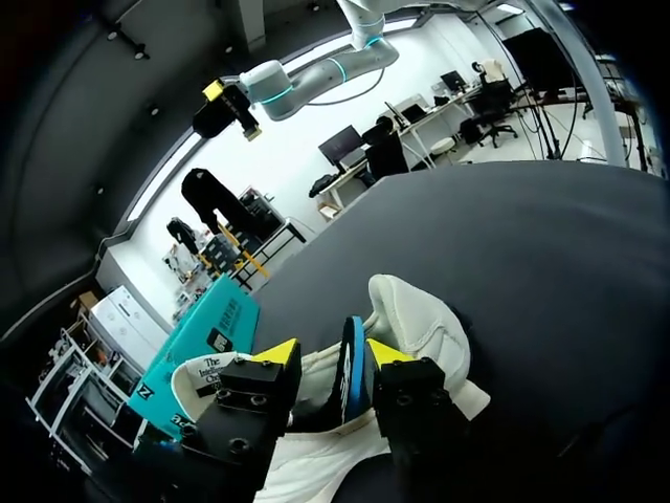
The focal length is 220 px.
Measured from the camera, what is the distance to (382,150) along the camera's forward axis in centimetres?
197.0

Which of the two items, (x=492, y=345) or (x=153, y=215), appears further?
(x=153, y=215)

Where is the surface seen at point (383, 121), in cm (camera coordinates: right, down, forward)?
(51.5, -138.7, 191.0)

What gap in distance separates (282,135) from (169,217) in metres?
2.154

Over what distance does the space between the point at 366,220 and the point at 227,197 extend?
181.0 centimetres

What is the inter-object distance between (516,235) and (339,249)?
16.96 inches

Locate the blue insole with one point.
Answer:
(356, 368)

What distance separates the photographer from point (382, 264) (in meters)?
0.374

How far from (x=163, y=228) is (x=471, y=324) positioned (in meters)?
3.863

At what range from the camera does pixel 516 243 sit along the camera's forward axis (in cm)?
19.2

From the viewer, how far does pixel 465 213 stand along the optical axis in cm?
31.1

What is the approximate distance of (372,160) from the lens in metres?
2.021

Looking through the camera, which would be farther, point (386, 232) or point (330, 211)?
point (330, 211)

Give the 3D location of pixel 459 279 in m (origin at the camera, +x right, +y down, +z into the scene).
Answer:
(0.147, 0.026, 0.228)

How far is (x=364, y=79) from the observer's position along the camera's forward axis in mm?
2711

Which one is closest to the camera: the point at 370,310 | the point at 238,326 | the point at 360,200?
the point at 370,310

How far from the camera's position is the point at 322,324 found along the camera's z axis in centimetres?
35.5

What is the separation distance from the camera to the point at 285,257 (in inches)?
127.35
